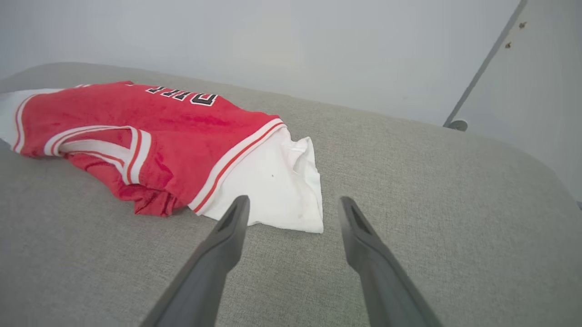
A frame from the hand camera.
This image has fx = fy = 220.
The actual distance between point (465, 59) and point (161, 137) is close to 52cm.
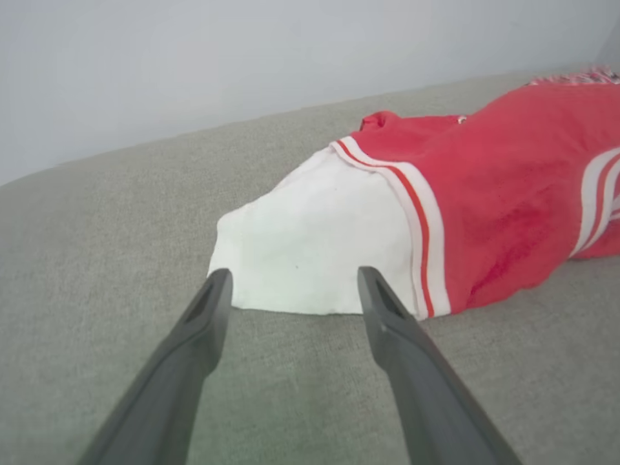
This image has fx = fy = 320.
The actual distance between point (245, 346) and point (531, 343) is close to 14cm.
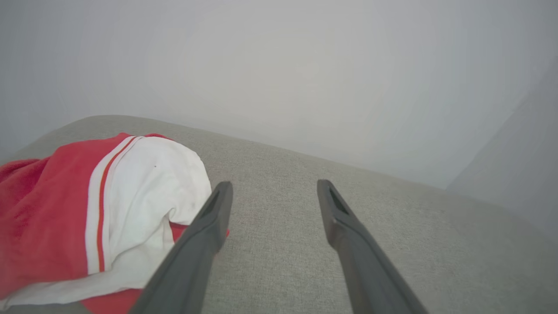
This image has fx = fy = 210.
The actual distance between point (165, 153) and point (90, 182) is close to 7cm.
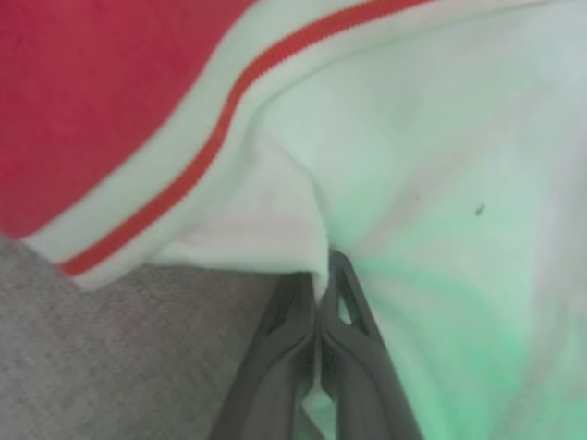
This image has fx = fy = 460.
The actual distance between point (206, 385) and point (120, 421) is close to 2cm.
